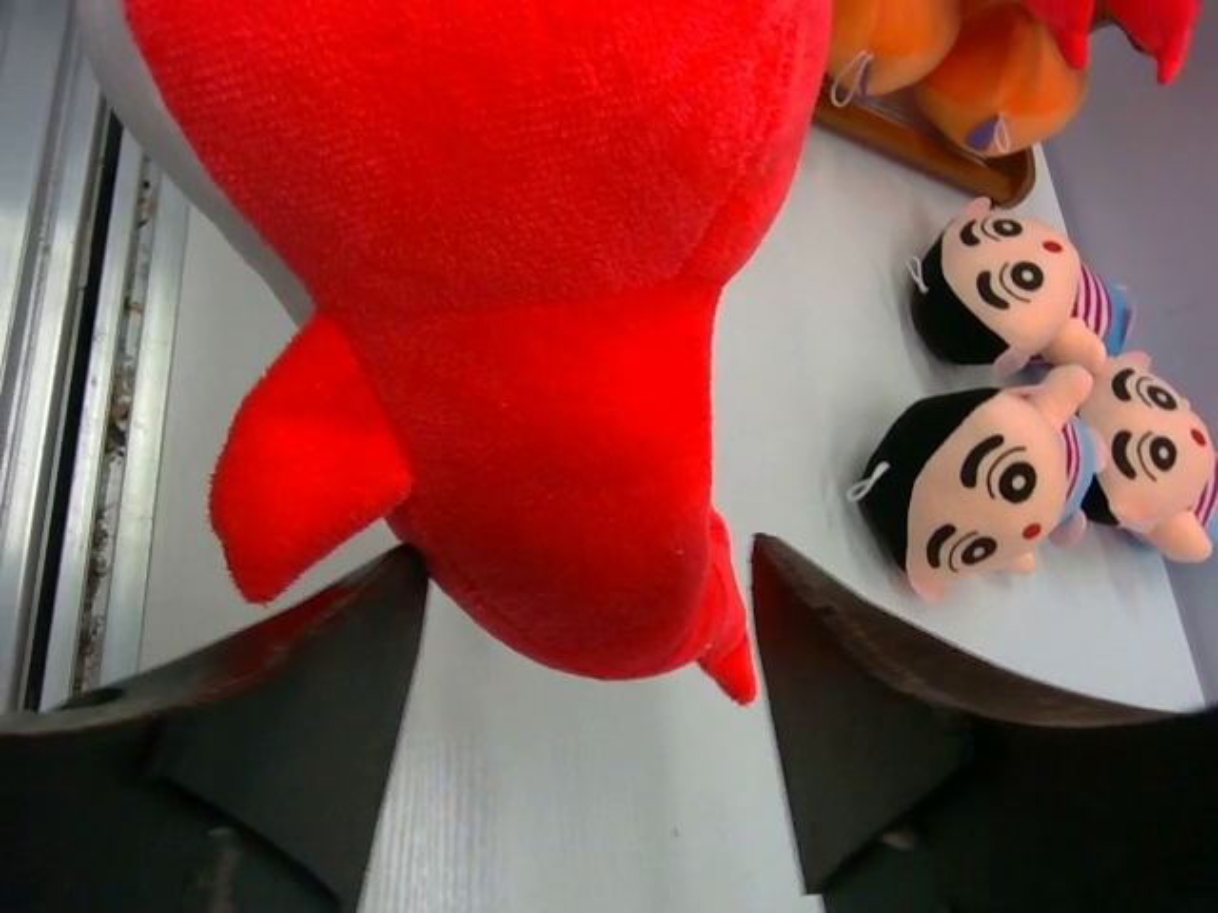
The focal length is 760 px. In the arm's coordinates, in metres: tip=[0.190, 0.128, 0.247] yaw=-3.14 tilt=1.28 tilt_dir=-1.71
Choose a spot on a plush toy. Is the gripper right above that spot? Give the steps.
Plush toy: at (975, 474)
Spot straight below the gripper: (586, 559)
Error right in the image ≈ 0.283 m
Error up in the image ≈ 0.103 m
Image right, in the arm's axes = (cos(yaw), sin(yaw)) = (cos(-3.14), sin(-3.14)) = (-1.000, -0.002)
Image up, in the arm's axes = (-sin(yaw), cos(yaw)) = (0.002, -1.000)
Move = error right * image right + error up * image up = 0.283 * (-1.000, -0.002) + 0.103 * (0.002, -1.000) = (-0.283, -0.104) m
Target = tip + move = (0.190, 0.128) + (-0.283, -0.104) = (-0.093, 0.024) m
Distance to move = sqrt((-0.283)^2 + (-0.104)^2) = 0.302 m
Lined up (within 0.02 m)? 0.302 >= 0.02, so no
